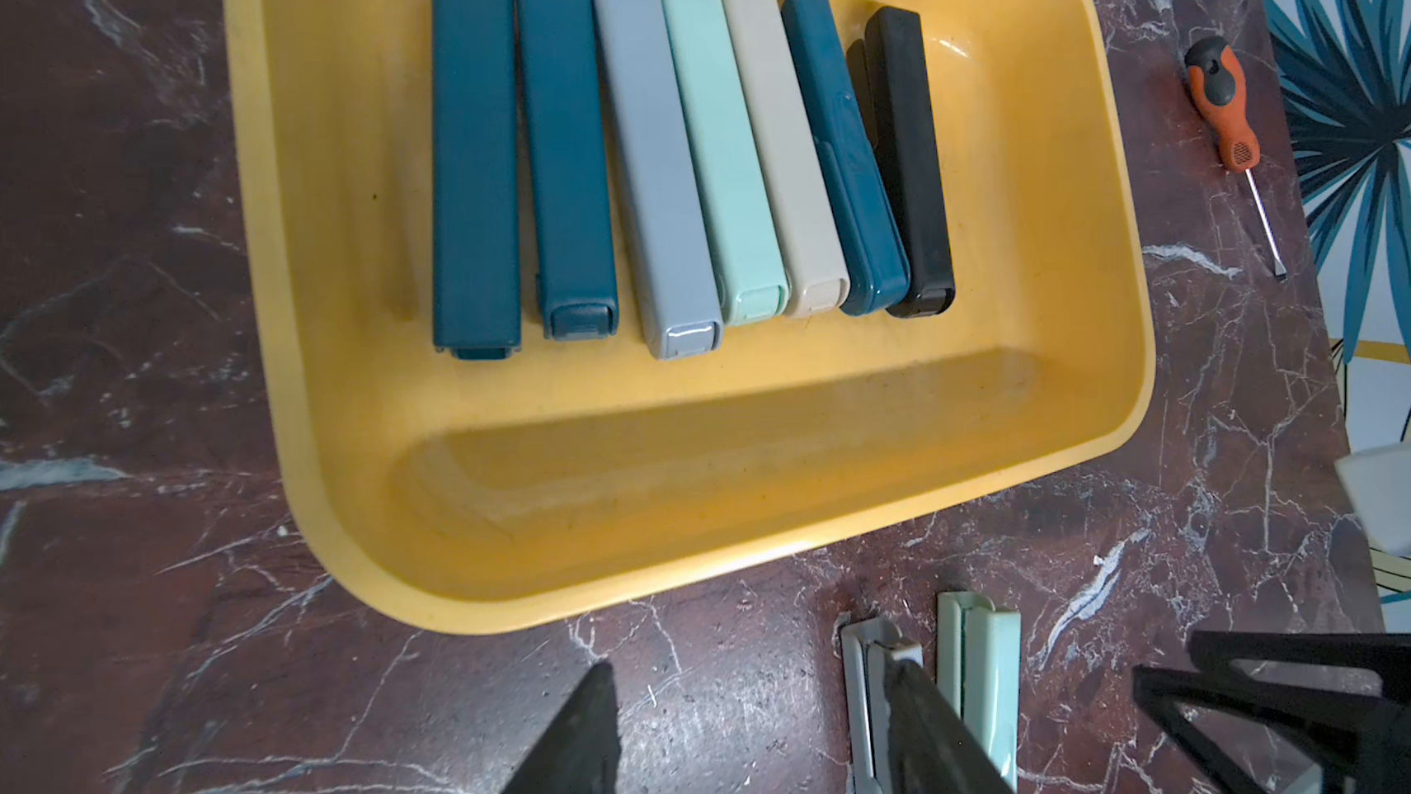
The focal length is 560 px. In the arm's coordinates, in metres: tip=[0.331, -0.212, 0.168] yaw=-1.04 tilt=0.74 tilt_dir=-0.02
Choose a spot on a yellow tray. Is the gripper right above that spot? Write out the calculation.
Yellow tray: at (542, 486)
Spot straight below the gripper: (637, 587)
Offset right in the picture ≈ -0.021 m
Offset up in the picture ≈ 0.025 m
Picture right, in the arm's axes = (cos(yaw), sin(yaw)) = (cos(-1.04), sin(-1.04)) = (0.506, -0.862)
Picture up, in the arm's axes = (-sin(yaw), cos(yaw)) = (0.862, 0.506)
Move = offset right × picture right + offset up × picture up = -0.021 × (0.506, -0.862) + 0.025 × (0.862, 0.506) = (0.011, 0.031) m
Goal = tip + move = (0.331, -0.212) + (0.011, 0.031) = (0.342, -0.181) m
Distance to move = √(0.011² + 0.031²) = 0.033 m
Lined up (within 0.02 m)? 0.033 ≥ 0.02, so no
